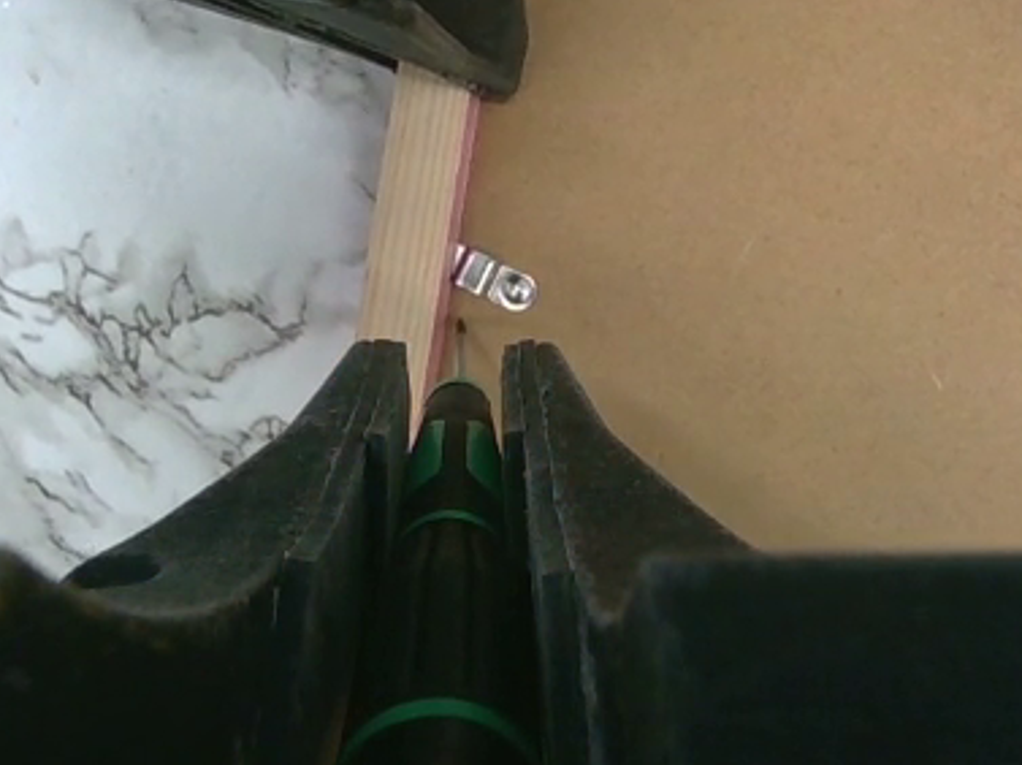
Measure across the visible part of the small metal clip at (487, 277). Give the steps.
Real span: about 1.7 cm
Edges: (456, 264), (536, 299)
Span in the image = sqrt((536 - 456)^2 + (299 - 264)^2) = 87 px
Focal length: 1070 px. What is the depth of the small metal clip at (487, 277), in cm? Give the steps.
Distance from the camera = focal length * real span / span in the image = 1070 * 1.7 / 87 = 20.9 cm
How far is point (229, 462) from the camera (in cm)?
22.8
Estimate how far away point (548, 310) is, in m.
0.209
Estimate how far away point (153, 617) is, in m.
0.041
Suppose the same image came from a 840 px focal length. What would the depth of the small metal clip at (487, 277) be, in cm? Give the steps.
Distance from the camera = focal length * real span / span in the image = 840 * 1.7 / 87 = 16.4 cm
